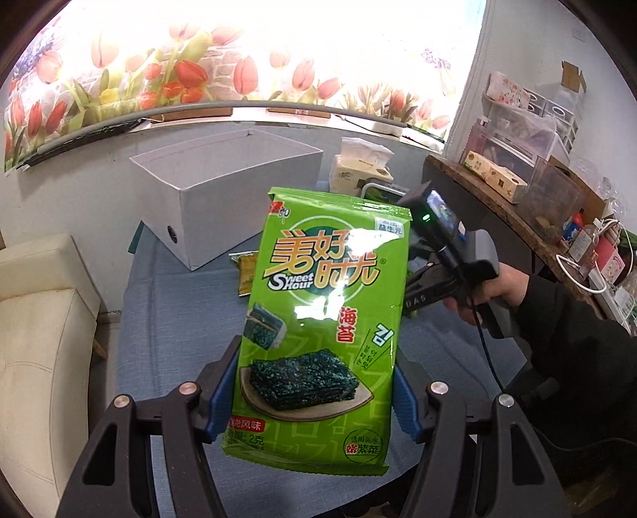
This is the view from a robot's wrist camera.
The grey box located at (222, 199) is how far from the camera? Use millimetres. 279 millimetres.
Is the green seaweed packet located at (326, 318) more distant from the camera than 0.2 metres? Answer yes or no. No.
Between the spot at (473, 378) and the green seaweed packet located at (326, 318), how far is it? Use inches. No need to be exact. 11 inches.
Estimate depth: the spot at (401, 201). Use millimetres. 224 millimetres.
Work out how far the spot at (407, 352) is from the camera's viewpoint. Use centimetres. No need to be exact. 28 centimetres.
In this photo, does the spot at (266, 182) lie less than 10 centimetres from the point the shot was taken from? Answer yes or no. No.
